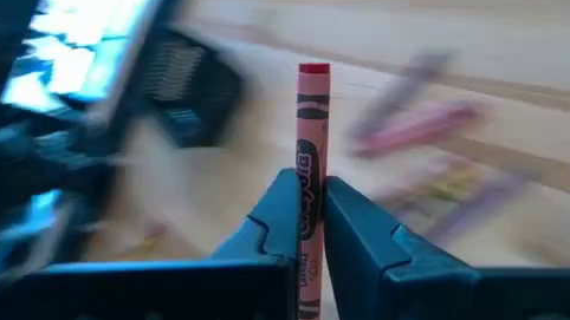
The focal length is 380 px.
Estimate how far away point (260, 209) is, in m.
0.079
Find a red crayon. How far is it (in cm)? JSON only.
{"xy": [312, 71], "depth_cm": 9.8}
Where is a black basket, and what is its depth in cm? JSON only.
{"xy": [190, 83], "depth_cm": 47.9}
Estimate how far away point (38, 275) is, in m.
0.035
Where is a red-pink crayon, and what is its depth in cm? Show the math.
Location: (454, 113)
Opposite edges: (364, 155), (477, 105)
Size in pixels = √((477 - 364)² + (155 - 105)²) = 124 px
Real size ≈ 8.7 cm
Depth = focal length × real size / size in pixels = 380 × 8.7 / 124 = 26.7 cm
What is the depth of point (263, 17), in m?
0.439
